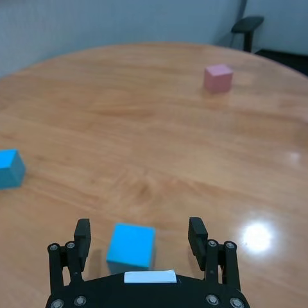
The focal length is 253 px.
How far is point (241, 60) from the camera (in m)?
0.451
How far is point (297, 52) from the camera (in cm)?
116.4
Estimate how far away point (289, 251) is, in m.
0.191
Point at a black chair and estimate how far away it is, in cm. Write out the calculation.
Location: (247, 26)
Edges: (233, 25), (254, 34)
Span in the image = √((254 - 233)² + (34 - 25)²) = 23 px
Real span ≈ 9.2 cm
Depth = focal length · real span / span in the image = 253 · 9.2 / 23 = 101.2 cm
